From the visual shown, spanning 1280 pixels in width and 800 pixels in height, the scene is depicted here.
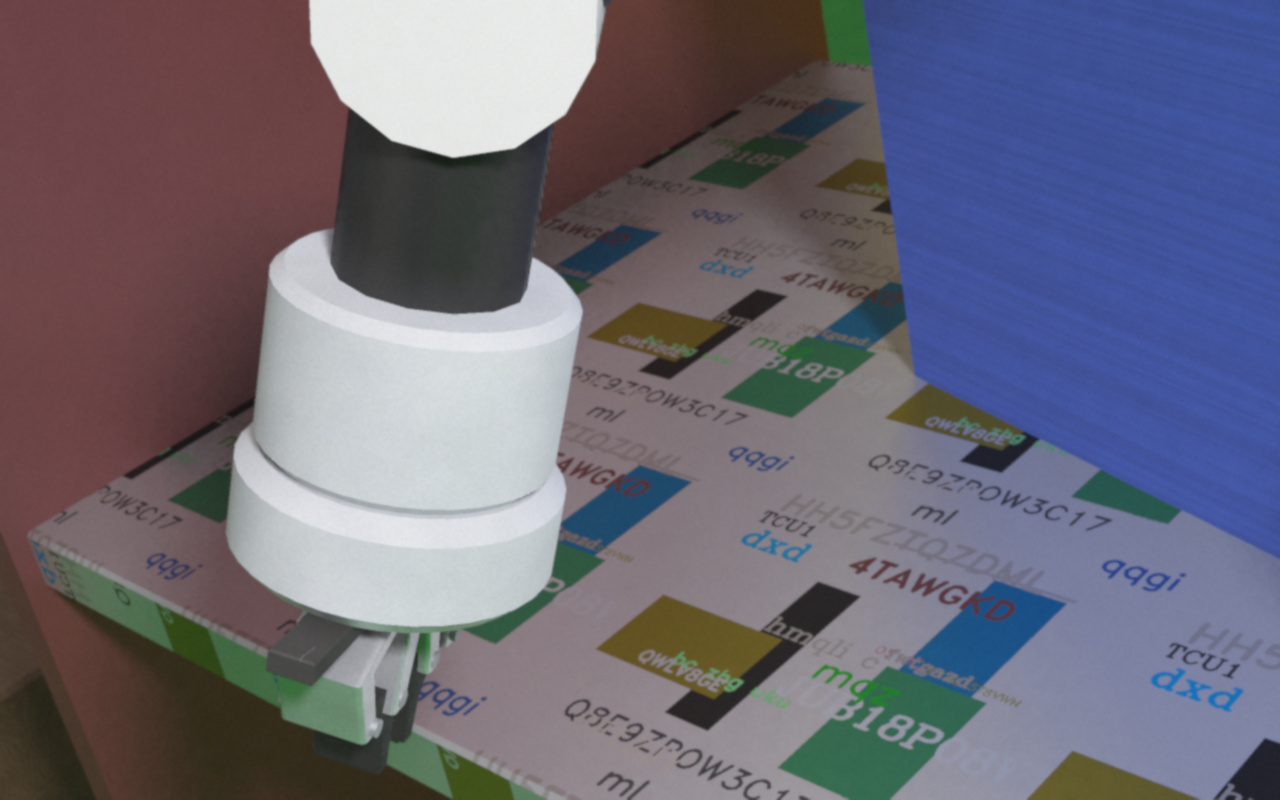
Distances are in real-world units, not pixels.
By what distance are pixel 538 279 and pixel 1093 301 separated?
1.052ft

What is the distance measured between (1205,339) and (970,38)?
0.14 meters

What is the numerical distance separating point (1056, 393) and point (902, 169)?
11.0cm

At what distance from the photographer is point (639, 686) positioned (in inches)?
27.12

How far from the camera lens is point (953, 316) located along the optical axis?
31.37 inches

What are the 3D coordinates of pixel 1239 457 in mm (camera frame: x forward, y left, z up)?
(679, -209, -20)

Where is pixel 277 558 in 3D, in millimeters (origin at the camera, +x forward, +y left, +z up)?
(437, 81, -36)

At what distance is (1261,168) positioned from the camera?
612 mm

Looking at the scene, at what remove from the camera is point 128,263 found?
0.88 meters

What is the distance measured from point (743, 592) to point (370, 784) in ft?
1.32

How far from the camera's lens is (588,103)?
1.07 meters

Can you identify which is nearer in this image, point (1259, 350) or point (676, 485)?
point (1259, 350)

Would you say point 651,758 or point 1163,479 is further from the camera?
point 1163,479

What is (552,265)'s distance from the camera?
3.321 ft

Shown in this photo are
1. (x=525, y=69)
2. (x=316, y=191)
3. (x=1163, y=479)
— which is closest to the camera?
(x=525, y=69)

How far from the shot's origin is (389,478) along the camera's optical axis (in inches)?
16.75

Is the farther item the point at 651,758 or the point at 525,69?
the point at 651,758

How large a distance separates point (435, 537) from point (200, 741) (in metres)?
0.58

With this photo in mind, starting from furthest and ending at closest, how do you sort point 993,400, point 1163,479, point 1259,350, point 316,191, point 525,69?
point 316,191
point 993,400
point 1163,479
point 1259,350
point 525,69

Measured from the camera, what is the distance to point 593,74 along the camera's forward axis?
1066mm

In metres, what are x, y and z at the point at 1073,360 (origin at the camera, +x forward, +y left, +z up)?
(0.739, -0.164, 0.015)

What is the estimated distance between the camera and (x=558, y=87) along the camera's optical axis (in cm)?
39.6

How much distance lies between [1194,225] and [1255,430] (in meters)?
0.07
